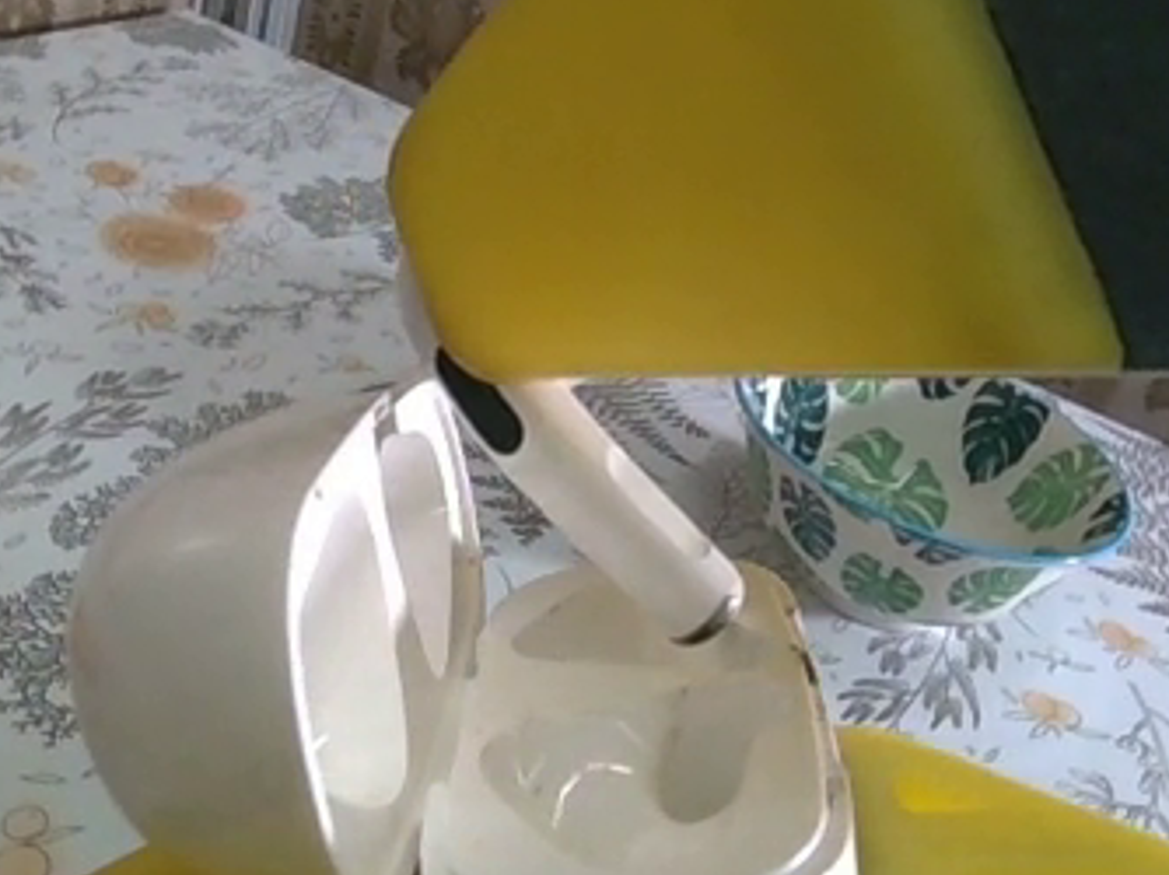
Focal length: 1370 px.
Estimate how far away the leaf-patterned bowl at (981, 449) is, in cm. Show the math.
Physical size ≈ 11.1 cm
Edge pixels: (764, 502), (1128, 502)
Size in pixels = 1128 − 764 = 364 px
Distance = focal length × physical size / size in pixels = 1370 × 11.1 / 364 = 41.8 cm
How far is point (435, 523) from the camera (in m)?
0.078
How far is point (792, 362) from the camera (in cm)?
6.6
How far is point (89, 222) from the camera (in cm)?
48.7
